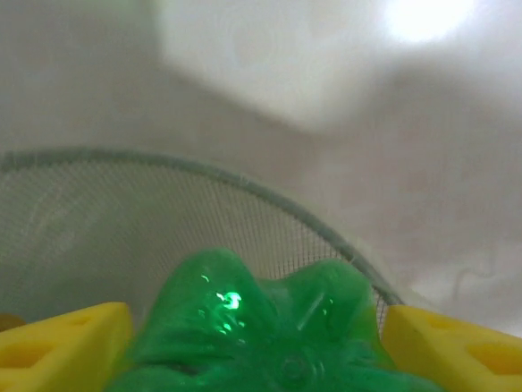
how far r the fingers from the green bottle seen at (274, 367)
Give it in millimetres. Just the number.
24
